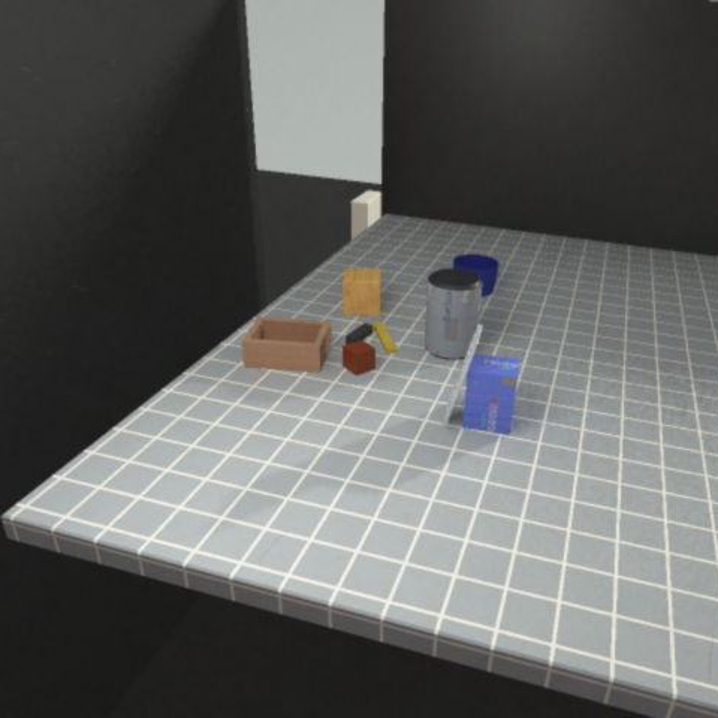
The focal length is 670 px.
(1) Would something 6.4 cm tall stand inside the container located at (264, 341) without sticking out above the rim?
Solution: No
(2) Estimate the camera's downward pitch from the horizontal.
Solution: 28°
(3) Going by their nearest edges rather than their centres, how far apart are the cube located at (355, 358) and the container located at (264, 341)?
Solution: 2.6 cm
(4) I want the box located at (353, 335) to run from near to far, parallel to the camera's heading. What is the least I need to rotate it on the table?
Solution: 31°
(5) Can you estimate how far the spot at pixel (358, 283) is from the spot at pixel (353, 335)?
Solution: 10.9 cm
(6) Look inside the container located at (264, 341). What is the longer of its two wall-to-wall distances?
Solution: 8.4 cm
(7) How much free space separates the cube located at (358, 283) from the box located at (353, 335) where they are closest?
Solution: 5.7 cm
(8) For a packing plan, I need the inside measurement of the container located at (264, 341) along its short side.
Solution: 6.0 cm
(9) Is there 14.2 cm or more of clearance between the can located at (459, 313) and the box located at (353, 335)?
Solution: No
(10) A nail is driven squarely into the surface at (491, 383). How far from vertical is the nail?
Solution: 90°
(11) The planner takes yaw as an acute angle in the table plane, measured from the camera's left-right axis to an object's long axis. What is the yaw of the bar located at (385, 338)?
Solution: 79°
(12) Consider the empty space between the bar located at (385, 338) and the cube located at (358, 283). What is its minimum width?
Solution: 3.6 cm
